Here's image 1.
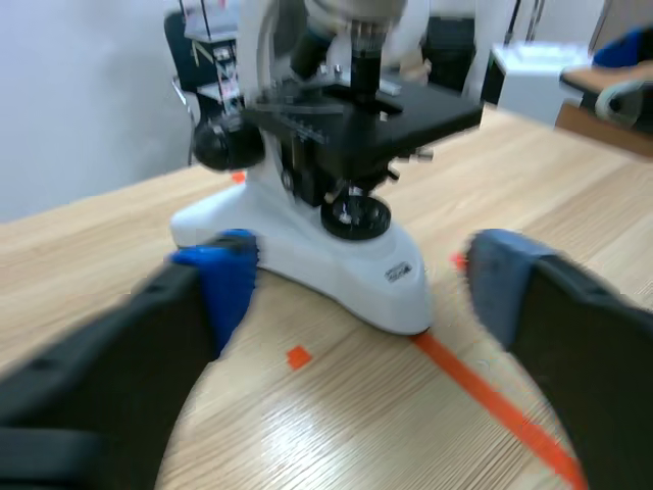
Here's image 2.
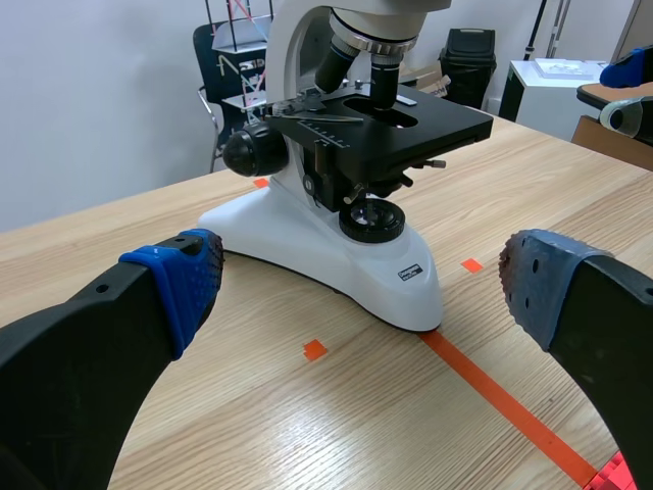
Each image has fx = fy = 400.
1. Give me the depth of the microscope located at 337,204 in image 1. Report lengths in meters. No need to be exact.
0.4
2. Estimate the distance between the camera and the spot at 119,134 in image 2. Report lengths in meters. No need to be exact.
1.4
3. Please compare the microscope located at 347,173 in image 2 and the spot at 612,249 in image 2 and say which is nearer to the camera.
microscope located at 347,173 in image 2
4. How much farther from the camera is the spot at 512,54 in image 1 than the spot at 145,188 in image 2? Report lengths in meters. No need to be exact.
0.3
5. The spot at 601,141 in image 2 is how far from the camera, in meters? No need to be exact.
1.0
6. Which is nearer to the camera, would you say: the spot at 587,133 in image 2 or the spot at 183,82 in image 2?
spot at 587,133 in image 2
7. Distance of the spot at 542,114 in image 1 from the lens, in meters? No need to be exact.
1.8
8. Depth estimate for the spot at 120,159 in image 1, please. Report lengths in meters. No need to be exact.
1.4
